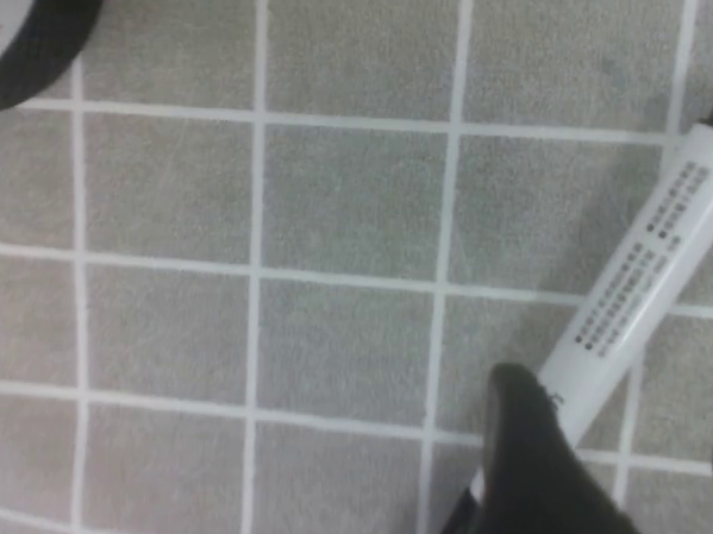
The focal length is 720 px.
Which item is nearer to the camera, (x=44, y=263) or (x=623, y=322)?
(x=623, y=322)

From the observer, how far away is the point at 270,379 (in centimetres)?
19.2

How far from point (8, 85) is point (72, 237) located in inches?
1.66

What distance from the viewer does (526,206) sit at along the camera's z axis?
0.172 meters

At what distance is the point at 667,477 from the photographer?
0.585ft

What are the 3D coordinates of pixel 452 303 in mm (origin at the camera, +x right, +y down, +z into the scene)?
(24, 9, 179)

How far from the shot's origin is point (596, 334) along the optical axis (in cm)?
16.3

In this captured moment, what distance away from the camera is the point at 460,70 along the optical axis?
0.553 feet

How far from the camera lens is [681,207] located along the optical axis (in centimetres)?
15.5

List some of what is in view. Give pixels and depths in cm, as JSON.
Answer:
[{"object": "white barrel", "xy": [646, 284], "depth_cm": 15.8}]

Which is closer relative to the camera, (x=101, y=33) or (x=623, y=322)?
(x=623, y=322)

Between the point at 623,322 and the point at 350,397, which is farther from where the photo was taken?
the point at 350,397

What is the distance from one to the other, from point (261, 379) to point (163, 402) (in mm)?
29

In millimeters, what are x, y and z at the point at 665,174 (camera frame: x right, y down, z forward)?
(69, -21, 161)

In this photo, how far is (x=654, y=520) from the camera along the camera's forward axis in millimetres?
181

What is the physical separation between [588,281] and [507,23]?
0.207ft

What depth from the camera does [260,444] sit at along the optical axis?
0.645 feet

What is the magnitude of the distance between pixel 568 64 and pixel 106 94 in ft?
0.372
